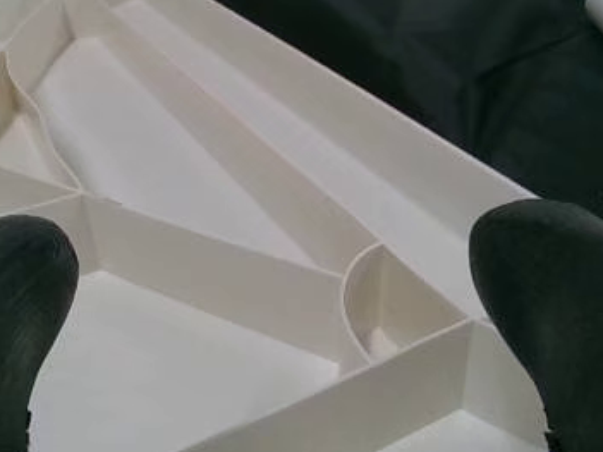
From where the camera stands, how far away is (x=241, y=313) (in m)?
0.190

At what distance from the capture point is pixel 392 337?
0.586 feet

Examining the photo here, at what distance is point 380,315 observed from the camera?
0.183 m

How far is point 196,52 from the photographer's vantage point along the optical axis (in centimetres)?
31.3

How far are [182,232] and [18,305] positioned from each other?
0.111 m

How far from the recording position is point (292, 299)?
181mm

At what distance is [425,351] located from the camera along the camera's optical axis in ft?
0.510

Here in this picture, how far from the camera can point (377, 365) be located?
153 mm

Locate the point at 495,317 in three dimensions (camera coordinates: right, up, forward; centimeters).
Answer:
(2.7, -1.2, 10.3)

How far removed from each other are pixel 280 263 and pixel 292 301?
1.1 cm

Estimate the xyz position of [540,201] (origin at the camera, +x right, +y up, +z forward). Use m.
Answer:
(0.032, 0.004, 0.100)

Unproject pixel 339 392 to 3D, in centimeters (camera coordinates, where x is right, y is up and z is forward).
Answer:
(0.7, -3.4, 15.1)

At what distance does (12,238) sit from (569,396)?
6.7 centimetres

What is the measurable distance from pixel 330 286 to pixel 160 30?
22.3 cm

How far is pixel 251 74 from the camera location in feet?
0.929

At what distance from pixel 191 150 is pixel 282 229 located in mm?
61

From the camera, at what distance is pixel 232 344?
7.36 inches
